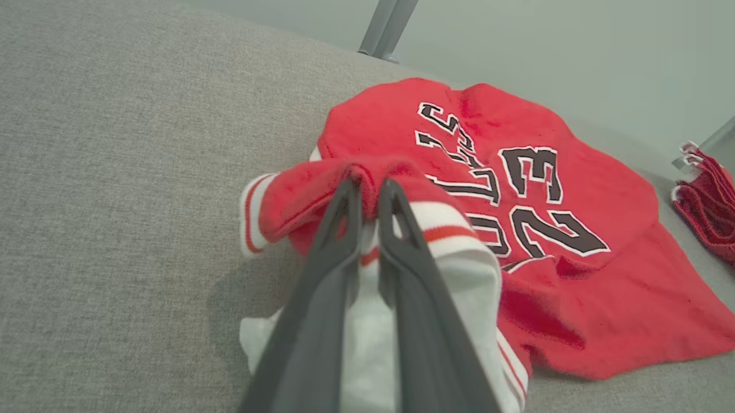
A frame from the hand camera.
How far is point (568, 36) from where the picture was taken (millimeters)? Roughly 734 mm.
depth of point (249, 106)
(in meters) Point (249, 106) sits about 0.260 m away.
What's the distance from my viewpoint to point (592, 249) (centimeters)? Roughly 27.4 cm.
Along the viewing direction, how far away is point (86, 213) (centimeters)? The camera is 17.2 cm from point (86, 213).
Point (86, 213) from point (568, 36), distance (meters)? Approximately 0.833 m.
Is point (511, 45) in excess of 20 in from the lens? Yes
